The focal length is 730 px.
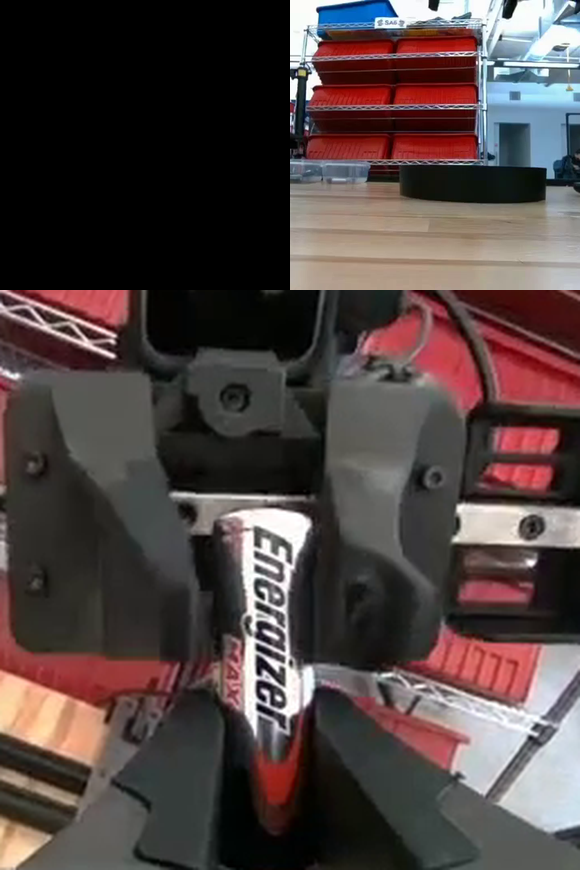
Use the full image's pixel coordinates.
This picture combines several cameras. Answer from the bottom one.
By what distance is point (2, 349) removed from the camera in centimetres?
154.1

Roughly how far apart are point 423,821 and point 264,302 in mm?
162

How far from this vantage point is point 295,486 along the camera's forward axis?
187mm

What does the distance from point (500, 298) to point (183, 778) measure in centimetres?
146.8

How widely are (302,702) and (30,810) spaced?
22.95 inches

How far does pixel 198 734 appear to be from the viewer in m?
0.09

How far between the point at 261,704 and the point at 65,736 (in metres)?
0.69

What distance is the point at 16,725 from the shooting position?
2.334 ft

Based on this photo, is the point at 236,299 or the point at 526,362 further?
the point at 526,362

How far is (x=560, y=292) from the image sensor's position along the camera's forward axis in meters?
1.32

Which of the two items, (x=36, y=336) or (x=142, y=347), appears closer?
(x=142, y=347)

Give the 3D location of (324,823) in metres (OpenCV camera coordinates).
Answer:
(0.004, 0.030, 0.089)

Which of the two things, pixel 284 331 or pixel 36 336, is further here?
pixel 36 336

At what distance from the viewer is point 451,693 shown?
111.8 centimetres

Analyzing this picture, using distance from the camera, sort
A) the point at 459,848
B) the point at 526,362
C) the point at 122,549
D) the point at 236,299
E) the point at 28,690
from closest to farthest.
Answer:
the point at 459,848 → the point at 122,549 → the point at 236,299 → the point at 28,690 → the point at 526,362

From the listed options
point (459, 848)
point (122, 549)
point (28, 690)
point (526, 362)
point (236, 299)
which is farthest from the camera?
point (526, 362)

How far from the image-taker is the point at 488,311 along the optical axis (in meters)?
1.45

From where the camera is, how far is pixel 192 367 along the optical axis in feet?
0.64

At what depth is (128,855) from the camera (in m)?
0.06

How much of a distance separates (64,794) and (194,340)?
54.4 centimetres

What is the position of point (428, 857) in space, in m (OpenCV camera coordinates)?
(0.011, 0.023, 0.062)

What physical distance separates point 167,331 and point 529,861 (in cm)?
17.1

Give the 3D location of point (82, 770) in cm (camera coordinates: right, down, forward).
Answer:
(-19.5, 17.8, 65.7)
